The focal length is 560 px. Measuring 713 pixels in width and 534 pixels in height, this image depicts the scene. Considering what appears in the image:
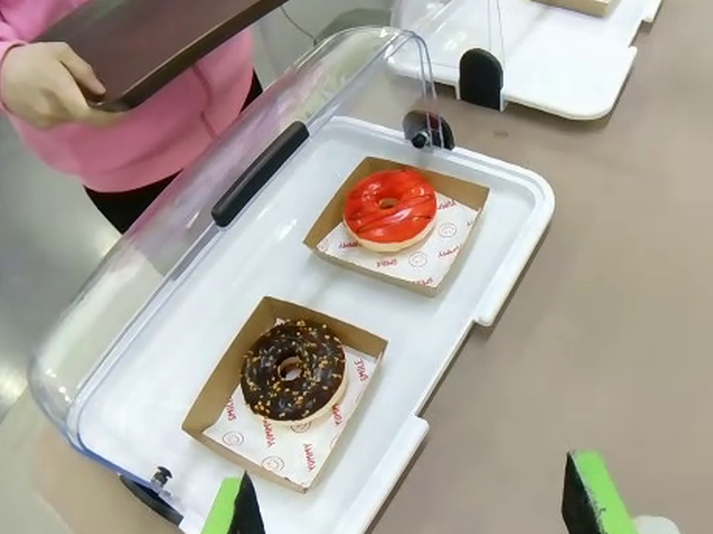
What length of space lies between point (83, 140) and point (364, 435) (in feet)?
1.69

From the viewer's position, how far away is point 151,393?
0.51 meters

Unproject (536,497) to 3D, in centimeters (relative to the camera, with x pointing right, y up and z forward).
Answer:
(13.8, -17.7, 39.2)

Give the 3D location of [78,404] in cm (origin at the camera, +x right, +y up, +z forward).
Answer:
(-17.6, -8.3, 31.7)

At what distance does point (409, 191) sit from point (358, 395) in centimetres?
20.5

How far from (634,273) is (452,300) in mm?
179

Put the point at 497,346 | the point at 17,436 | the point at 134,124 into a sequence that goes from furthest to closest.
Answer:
the point at 17,436, the point at 134,124, the point at 497,346

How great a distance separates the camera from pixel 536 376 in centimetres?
45.0

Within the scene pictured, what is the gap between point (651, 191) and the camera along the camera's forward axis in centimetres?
53.9

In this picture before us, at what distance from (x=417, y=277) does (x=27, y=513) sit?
1551 mm

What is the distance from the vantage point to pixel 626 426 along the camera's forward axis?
40.9 centimetres

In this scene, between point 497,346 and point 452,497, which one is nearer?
point 452,497

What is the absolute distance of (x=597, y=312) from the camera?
47.3 cm

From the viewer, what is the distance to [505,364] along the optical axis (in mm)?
462

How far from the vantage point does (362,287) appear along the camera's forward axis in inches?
20.78

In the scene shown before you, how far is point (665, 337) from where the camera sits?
1.461 feet

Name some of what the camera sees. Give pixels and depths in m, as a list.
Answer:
- chocolate donut [291, 368]: 0.461 m

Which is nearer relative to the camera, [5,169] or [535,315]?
[535,315]
